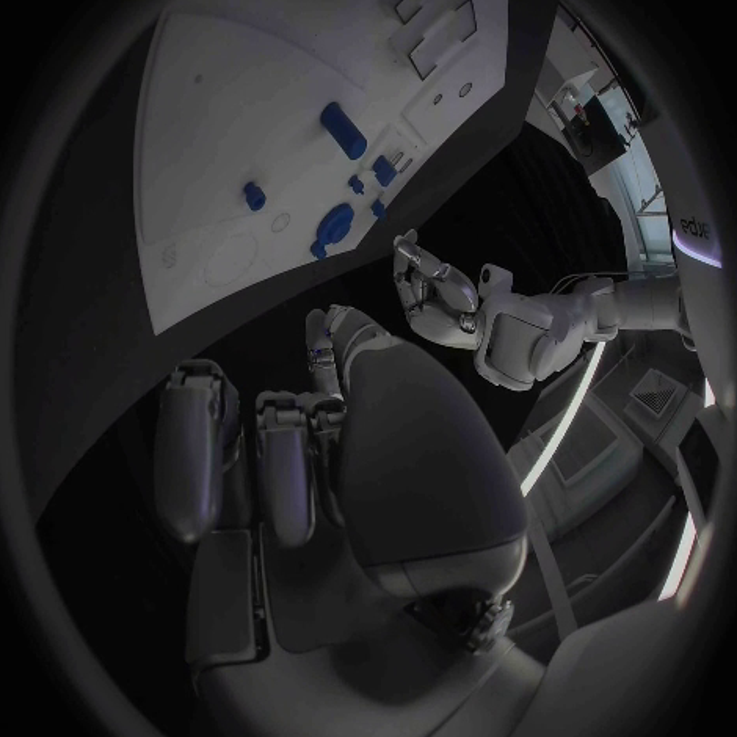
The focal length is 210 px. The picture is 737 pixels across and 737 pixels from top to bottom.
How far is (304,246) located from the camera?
278mm

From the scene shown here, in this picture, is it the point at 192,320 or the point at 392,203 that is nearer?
the point at 192,320

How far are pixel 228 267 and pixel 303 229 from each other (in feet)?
0.338

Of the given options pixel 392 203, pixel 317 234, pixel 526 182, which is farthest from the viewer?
pixel 526 182

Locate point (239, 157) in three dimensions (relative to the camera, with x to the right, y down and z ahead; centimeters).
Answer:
(-8.0, -10.5, 9.0)

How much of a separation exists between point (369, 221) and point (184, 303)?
32.9cm

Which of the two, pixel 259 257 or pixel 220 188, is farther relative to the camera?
pixel 259 257

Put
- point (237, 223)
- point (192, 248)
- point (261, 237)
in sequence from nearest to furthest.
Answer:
point (192, 248), point (237, 223), point (261, 237)

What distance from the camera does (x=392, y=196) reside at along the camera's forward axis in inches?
13.45

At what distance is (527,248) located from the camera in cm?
91.0

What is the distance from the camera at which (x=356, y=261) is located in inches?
21.19

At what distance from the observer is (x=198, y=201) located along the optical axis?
0.090 m

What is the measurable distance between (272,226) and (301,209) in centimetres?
3.8

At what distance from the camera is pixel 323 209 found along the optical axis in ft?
0.771

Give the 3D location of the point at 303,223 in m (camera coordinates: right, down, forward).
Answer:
(-0.079, -0.143, 0.228)

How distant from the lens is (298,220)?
21.5 centimetres

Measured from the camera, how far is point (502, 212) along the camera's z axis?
2.854 ft

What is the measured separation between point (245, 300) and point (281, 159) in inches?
7.78

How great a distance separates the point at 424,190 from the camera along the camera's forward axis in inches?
16.37

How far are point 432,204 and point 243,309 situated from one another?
0.570 metres

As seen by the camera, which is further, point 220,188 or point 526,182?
point 526,182

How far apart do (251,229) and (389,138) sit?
0.553 ft

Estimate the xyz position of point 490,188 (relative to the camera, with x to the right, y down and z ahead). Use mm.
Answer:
(636, -754, 843)
